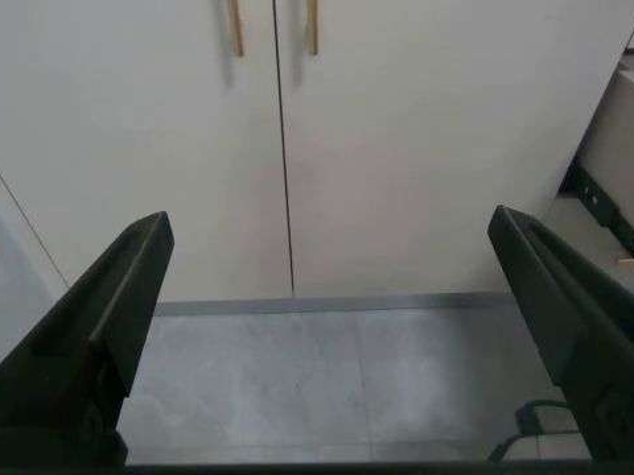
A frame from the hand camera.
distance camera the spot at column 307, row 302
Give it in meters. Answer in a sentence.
The photo places the spot at column 307, row 302 at a depth of 0.855m.

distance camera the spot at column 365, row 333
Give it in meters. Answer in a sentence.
The photo places the spot at column 365, row 333 at a depth of 0.842m.

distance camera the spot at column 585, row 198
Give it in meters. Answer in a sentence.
The photo places the spot at column 585, row 198 at a depth of 0.609m.

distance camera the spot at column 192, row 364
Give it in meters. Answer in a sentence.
The photo places the spot at column 192, row 364 at a depth of 0.789m.

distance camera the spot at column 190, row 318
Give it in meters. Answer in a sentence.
The photo places the spot at column 190, row 318 at a depth of 0.857m.

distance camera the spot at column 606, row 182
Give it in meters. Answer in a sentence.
The photo places the spot at column 606, row 182 at a depth of 0.563m.

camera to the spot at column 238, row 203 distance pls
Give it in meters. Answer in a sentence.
The distance from the camera to the spot at column 238, row 203 comes out to 0.628m.

